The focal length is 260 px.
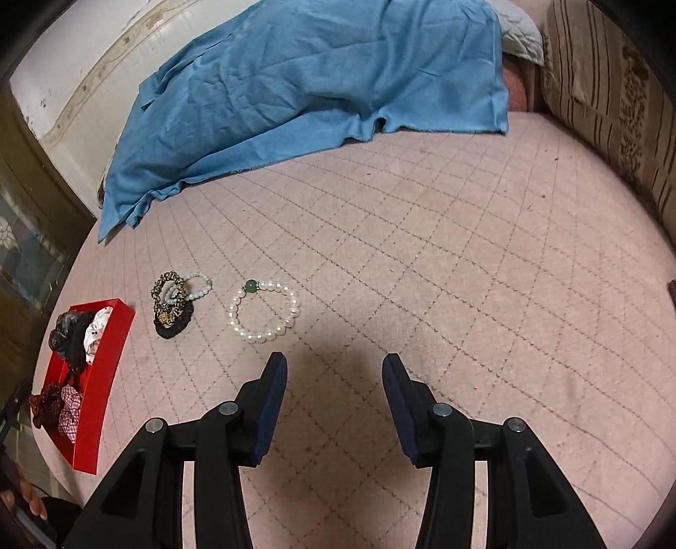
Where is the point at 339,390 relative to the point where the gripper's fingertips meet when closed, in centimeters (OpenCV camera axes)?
(0.2, 3.1, 4.0)

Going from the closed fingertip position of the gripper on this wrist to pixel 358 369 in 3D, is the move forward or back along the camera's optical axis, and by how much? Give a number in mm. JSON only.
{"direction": "forward", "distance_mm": 45}

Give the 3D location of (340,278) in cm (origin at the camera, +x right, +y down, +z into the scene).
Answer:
(0.5, -1.1, 22.1)

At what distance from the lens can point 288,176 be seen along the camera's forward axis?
0.342 meters

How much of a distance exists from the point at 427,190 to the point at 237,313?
0.232 m

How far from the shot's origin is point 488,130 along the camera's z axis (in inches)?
11.44

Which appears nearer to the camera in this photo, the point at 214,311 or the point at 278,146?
the point at 214,311

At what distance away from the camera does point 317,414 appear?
0.162 m

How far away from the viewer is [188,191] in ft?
1.470

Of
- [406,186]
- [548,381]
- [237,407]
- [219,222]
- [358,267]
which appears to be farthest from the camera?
[219,222]

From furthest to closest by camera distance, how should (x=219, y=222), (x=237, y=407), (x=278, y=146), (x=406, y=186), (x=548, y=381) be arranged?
1. (x=278, y=146)
2. (x=219, y=222)
3. (x=406, y=186)
4. (x=548, y=381)
5. (x=237, y=407)

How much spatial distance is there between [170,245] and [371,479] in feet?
1.298

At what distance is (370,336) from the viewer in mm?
185

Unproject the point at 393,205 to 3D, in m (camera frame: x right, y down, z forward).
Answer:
(0.062, -0.089, 0.252)

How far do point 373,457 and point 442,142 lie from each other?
0.376 m

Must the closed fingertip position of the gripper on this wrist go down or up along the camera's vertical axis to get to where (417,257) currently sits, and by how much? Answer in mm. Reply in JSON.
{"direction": "up", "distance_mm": 65}

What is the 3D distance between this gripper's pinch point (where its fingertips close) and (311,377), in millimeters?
58

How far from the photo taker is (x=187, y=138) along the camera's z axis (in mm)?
388

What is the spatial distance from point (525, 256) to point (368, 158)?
0.235 metres

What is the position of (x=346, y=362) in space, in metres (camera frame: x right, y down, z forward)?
(0.009, 0.050, 0.179)

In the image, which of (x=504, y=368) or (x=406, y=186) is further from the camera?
(x=406, y=186)

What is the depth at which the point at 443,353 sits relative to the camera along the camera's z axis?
0.162m

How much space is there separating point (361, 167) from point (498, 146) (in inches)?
8.04

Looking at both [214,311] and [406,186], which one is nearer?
[214,311]

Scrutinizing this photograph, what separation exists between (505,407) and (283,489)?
0.155 metres

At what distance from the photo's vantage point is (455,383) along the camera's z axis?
148 mm

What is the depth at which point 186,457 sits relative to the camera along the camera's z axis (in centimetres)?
5.8
